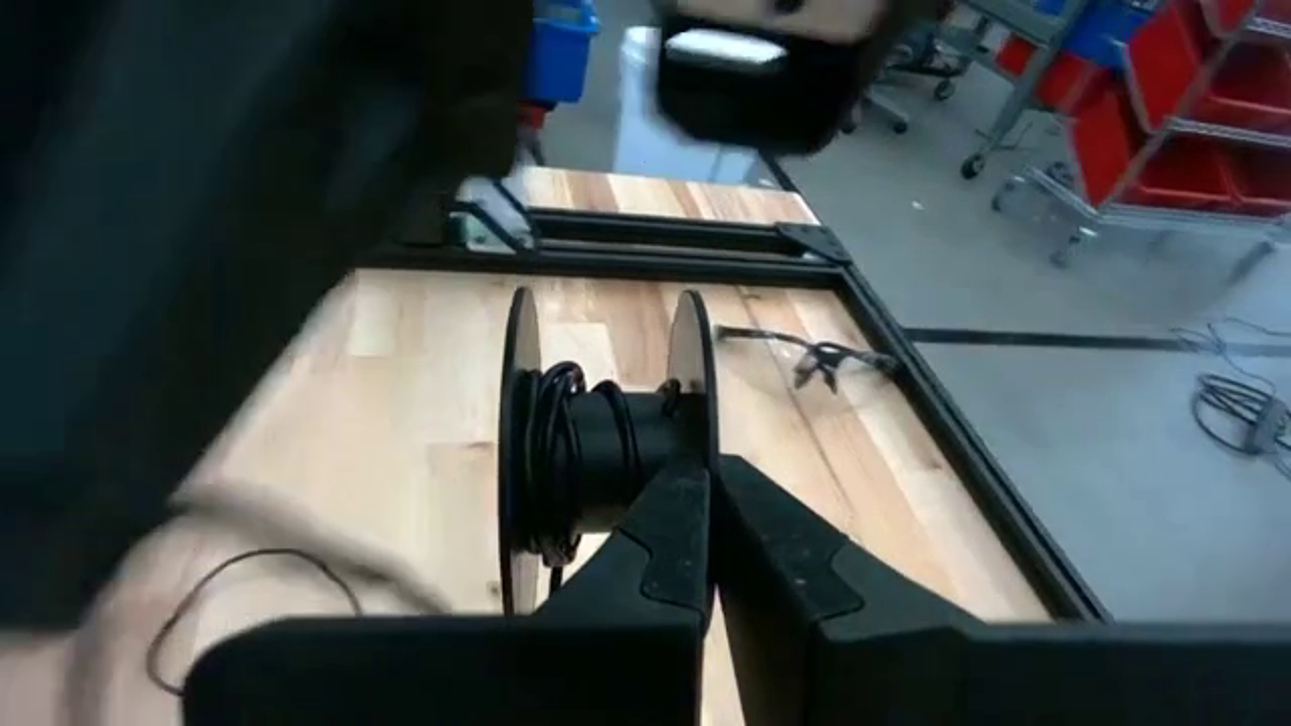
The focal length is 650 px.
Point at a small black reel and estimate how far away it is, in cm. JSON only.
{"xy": [590, 436], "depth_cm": 12.5}
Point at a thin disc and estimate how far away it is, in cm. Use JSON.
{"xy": [692, 366], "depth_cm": 12.8}
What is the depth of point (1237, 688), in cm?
3.6
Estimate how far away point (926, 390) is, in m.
0.497
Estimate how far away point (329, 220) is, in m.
0.065
